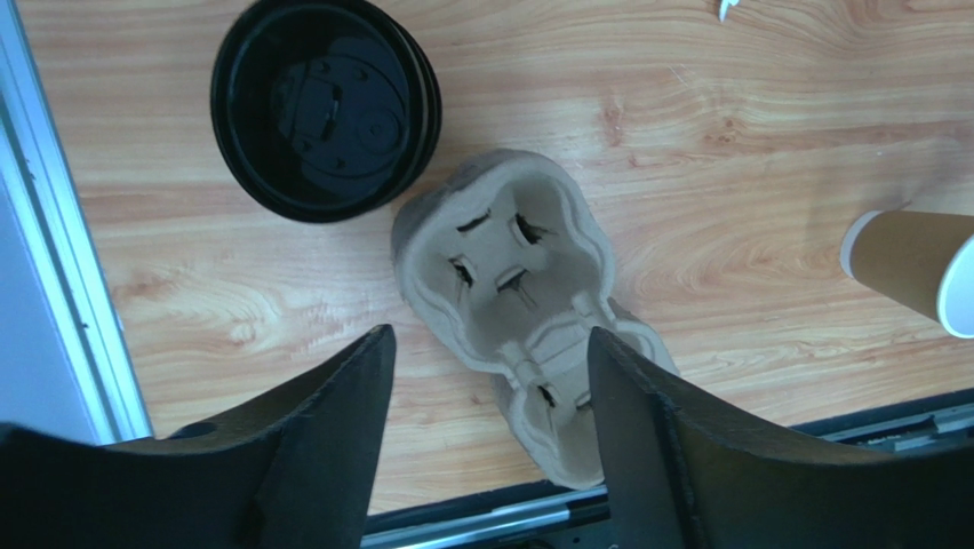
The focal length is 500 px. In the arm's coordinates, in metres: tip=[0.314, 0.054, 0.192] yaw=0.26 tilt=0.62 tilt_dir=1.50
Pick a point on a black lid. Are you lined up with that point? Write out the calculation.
Black lid: at (326, 108)
Where the gripper would land if lowered vertically: (439, 245)
Offset right in the image ≈ -0.050 m
Offset up in the image ≈ 0.068 m
Image right, in the arm's axes = (cos(yaw), sin(yaw)) = (cos(0.26), sin(0.26)) = (0.966, 0.257)
Image up, in the arm's axes = (-sin(yaw), cos(yaw)) = (-0.257, 0.966)
Move = offset right · image right + offset up · image up = -0.050 · (0.966, 0.257) + 0.068 · (-0.257, 0.966) = (-0.066, 0.053) m
New position = tip + move = (0.314, 0.054) + (-0.066, 0.053) = (0.248, 0.107) m
Distance to move = √((-0.066)² + 0.053²) = 0.085 m
Lined up (within 0.02 m)? 0.085 ≥ 0.02, so no
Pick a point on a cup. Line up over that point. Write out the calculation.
Cup: at (908, 248)
Where the gripper would land if lowered vertically: (439, 245)
Offset right in the image ≈ 0.343 m
Offset up in the image ≈ -0.018 m
Image right, in the arm's axes = (cos(yaw), sin(yaw)) = (cos(0.26), sin(0.26)) = (0.966, 0.257)
Image up, in the arm's axes = (-sin(yaw), cos(yaw)) = (-0.257, 0.966)
Move = offset right · image right + offset up · image up = 0.343 · (0.966, 0.257) + (-0.018) · (-0.257, 0.966) = (0.336, 0.071) m
New position = tip + move = (0.314, 0.054) + (0.336, 0.071) = (0.650, 0.125) m
Distance to move = √(0.336² + 0.071²) = 0.343 m
Lined up before the move (within 0.02 m)? 0.343 ≥ 0.02, so no
